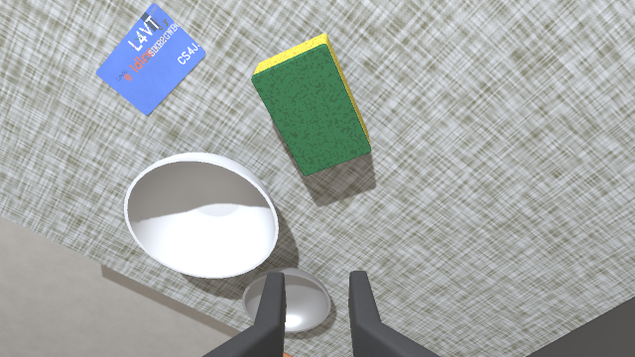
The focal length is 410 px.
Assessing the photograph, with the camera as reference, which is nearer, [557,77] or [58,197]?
[557,77]

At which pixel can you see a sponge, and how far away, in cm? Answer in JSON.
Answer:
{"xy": [313, 105], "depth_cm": 32.3}

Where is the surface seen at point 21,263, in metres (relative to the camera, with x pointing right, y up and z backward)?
(-1.087, -0.311, -1.492)

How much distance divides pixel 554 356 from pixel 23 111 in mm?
699

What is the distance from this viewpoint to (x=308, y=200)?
42.0 centimetres

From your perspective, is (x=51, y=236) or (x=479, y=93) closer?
(x=479, y=93)

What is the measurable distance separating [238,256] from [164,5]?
242mm

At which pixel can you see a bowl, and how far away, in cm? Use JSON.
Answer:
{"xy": [201, 215], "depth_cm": 42.8}

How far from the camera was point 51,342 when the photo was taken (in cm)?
174.7

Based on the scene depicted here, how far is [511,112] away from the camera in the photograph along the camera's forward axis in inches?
14.30

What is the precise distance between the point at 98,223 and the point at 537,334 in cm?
55.3

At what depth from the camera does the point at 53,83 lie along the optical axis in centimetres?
35.8

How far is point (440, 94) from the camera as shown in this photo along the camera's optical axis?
0.36 meters

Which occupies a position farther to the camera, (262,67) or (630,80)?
(630,80)

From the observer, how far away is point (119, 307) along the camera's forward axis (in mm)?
1615

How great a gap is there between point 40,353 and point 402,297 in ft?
6.42

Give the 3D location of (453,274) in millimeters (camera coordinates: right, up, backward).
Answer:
(159, -111, -473)

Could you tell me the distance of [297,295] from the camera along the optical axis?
19.35 inches

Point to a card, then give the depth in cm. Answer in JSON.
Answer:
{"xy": [151, 59], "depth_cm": 34.4}

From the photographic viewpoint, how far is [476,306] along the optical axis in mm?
502
